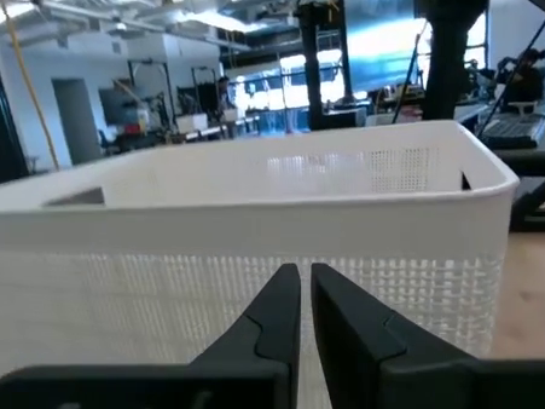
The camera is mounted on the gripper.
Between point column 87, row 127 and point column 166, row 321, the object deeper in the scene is point column 87, row 127.
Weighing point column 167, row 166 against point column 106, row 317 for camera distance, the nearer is point column 106, row 317.
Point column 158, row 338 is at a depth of 0.22 m.
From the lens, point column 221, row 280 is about 0.20 m away.
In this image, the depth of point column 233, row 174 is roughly 0.47 m.
